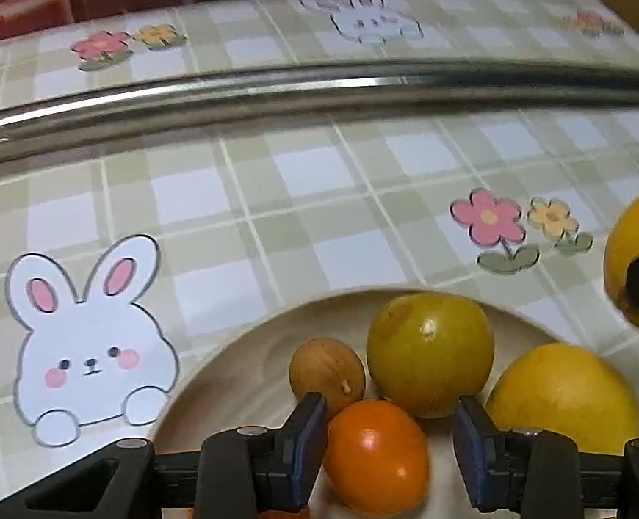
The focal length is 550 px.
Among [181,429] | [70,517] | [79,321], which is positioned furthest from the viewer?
[79,321]

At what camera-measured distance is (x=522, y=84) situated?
0.319m

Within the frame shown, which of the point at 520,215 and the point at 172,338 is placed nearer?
the point at 172,338

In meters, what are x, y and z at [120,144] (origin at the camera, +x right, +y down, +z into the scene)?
(-0.105, -0.059, 0.267)

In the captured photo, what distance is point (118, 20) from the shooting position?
1.155 feet

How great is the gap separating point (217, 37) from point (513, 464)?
0.333 m

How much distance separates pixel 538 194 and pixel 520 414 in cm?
16.1

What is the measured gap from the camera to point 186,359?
203mm

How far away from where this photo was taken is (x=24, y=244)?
8.82 inches

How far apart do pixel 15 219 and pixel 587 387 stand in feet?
0.821

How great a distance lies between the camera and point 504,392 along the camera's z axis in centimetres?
16.9

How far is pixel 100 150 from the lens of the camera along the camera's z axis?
0.264 metres

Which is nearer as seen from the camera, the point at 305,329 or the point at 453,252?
the point at 305,329

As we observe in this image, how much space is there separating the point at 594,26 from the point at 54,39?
0.474m

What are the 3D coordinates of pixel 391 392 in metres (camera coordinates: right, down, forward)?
(0.023, 0.044, 0.175)

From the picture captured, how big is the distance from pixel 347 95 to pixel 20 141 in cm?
17.7

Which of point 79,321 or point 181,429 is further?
point 79,321

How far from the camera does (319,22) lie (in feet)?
1.215

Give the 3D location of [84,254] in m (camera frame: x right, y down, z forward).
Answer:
(-0.105, -0.003, 0.226)

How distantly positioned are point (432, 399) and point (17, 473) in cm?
15.2

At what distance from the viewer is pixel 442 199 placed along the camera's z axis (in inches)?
10.67

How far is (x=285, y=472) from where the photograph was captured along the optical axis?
0.095m

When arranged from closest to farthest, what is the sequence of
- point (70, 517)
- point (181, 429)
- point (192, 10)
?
point (70, 517) < point (181, 429) < point (192, 10)
